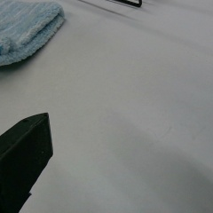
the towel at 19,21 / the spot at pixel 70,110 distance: 174 mm
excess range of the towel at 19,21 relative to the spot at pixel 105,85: 84 mm
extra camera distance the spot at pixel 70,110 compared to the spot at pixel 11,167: 118 mm
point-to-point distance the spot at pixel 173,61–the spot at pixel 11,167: 170 mm
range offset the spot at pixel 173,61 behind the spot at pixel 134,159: 48 mm
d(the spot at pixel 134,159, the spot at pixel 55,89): 113 mm
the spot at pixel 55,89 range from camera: 206 mm
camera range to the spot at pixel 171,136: 144 mm
